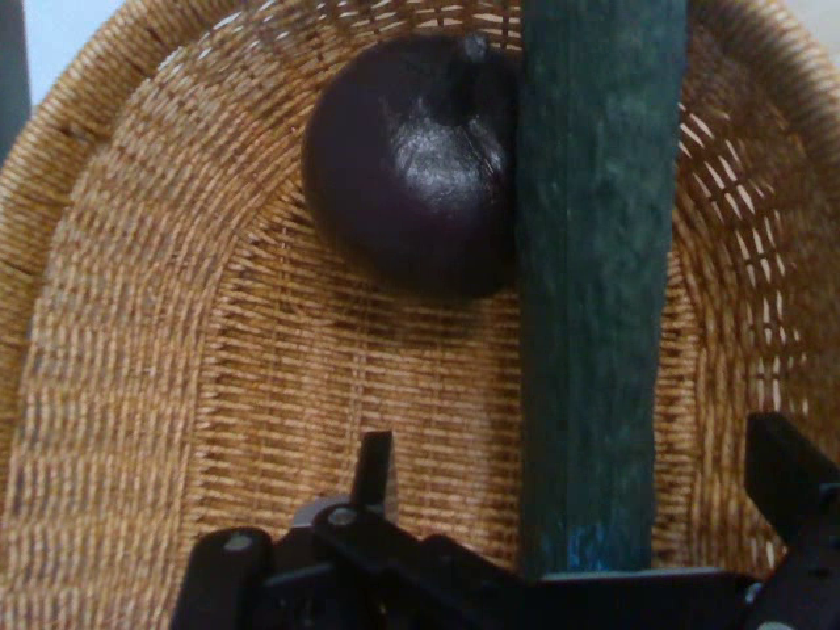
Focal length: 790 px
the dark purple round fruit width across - 6 cm
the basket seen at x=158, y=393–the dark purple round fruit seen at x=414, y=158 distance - 13 cm
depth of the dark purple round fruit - 21 cm
